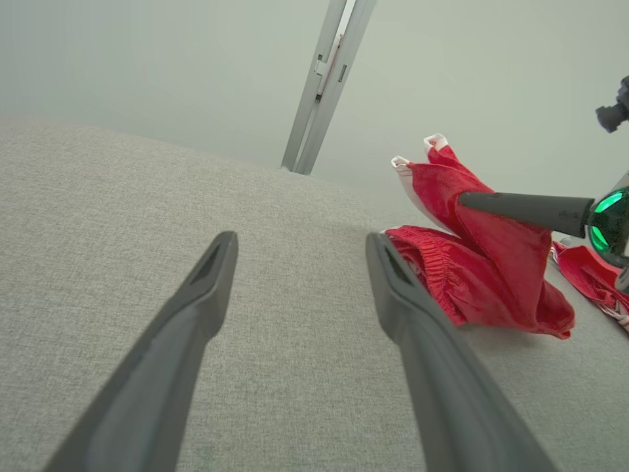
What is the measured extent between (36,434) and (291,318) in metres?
0.154

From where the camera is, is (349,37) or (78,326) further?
(349,37)

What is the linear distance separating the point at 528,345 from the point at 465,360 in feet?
1.018

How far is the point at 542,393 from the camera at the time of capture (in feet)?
0.896

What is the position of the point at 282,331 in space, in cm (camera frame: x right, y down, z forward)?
(-2.2, 6.7, 22.7)

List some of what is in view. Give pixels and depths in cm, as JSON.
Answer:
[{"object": "garment", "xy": [481, 275], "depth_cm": 27.1}]

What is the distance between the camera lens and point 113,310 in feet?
0.637

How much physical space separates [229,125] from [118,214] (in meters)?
0.510

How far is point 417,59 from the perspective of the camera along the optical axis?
2.245ft

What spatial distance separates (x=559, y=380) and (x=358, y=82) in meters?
0.622

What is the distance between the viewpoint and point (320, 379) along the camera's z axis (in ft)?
0.690

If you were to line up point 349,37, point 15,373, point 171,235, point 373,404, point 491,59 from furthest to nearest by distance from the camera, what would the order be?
point 491,59 → point 349,37 → point 171,235 → point 373,404 → point 15,373

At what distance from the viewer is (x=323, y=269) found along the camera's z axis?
0.293 meters

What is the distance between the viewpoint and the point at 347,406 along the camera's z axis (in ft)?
0.668

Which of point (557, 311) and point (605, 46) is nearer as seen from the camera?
point (557, 311)

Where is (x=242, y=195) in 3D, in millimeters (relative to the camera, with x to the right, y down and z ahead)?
(-80, -45, 350)

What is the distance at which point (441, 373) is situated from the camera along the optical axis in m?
0.066

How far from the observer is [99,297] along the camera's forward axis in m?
0.197
